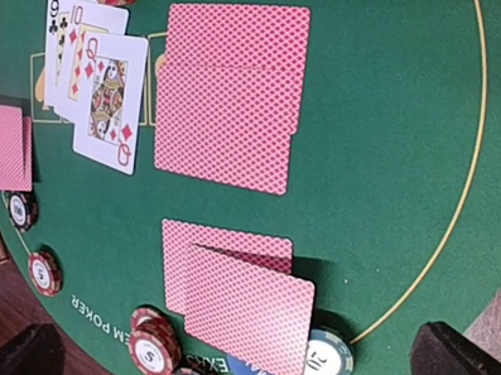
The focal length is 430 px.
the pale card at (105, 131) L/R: left
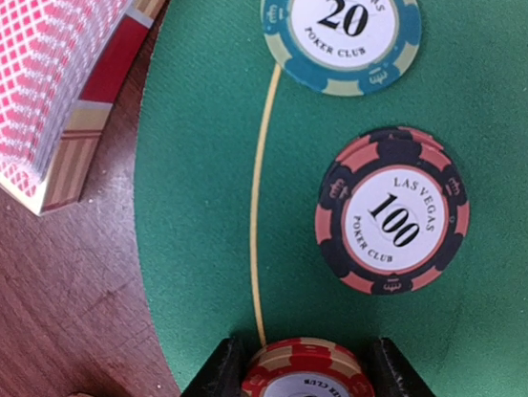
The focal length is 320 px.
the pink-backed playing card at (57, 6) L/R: left
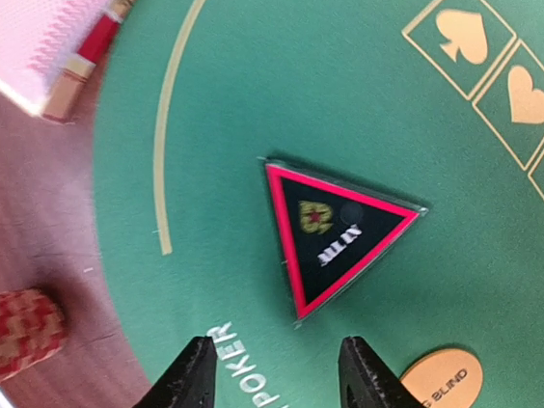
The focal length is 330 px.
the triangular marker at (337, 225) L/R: right
